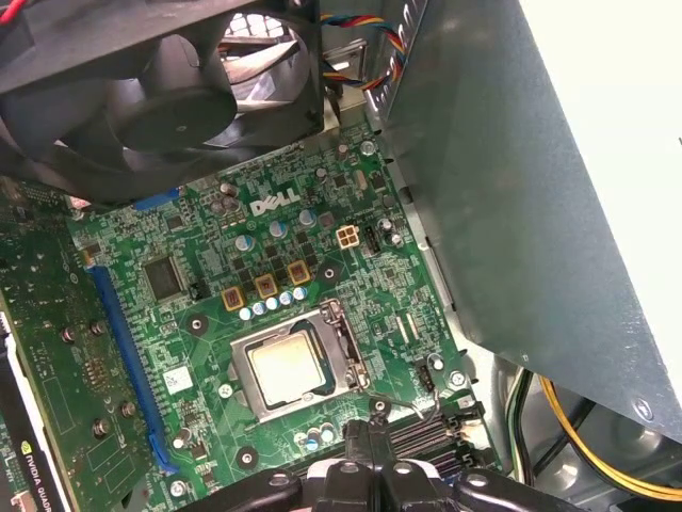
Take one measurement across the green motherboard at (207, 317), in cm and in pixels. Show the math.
True size ≈ 18.0 cm
Edge pixels: (32, 376), (419, 248)
Size in pixels = √((419 - 32)² + (376 - 248)²) = 408 px
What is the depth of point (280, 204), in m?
0.227
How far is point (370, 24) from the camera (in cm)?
14.8
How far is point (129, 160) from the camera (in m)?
0.153
